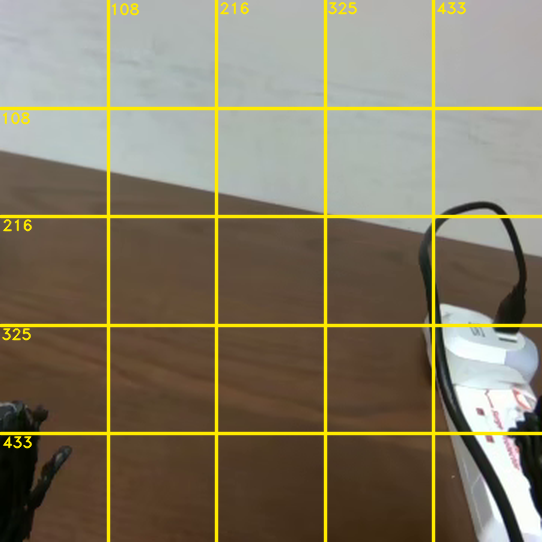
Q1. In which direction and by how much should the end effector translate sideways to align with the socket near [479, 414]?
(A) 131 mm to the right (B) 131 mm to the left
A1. A

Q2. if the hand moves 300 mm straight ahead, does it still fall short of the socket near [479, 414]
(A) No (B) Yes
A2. A

